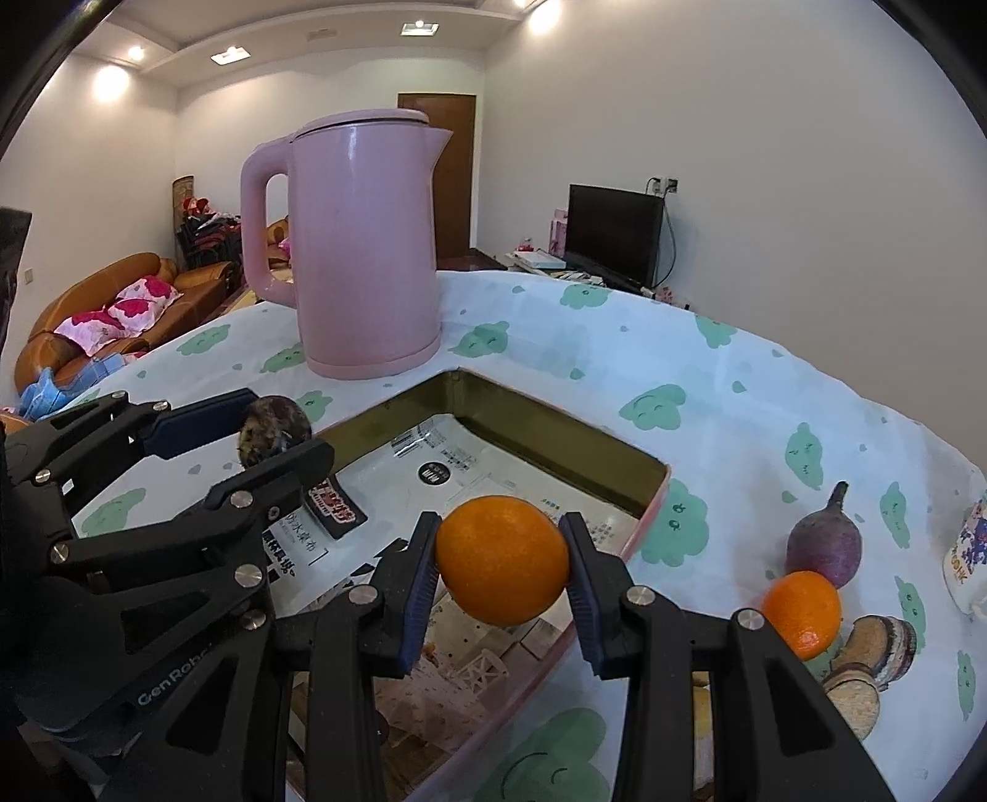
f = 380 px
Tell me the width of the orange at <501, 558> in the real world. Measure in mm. 34 millimeters
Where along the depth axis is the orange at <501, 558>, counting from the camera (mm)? 93 millimeters
